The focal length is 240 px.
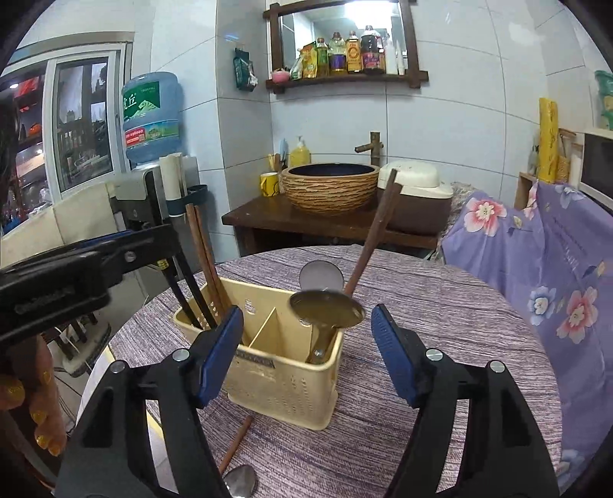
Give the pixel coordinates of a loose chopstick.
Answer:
(234, 444)

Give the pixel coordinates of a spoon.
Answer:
(241,481)

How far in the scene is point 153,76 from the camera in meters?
0.582

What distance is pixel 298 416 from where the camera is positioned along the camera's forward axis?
0.202 metres

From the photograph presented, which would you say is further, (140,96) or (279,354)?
(140,96)

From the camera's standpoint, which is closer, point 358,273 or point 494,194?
point 358,273

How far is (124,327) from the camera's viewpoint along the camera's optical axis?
346 millimetres

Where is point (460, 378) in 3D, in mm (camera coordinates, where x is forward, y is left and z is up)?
(64, -57, -49)

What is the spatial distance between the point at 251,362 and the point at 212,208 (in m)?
0.942

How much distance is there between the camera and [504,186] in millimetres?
800

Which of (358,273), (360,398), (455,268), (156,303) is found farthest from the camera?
(455,268)

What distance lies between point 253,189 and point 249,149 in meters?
0.188

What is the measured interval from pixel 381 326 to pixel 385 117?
1.058 m

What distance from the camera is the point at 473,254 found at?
54.2cm

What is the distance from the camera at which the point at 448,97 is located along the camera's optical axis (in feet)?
2.433

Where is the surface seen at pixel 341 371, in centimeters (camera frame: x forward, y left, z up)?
(28.1, -4.6, -16.6)

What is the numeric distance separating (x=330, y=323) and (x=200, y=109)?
0.987 m

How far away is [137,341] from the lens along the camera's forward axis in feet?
1.053

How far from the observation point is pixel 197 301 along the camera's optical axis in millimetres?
197
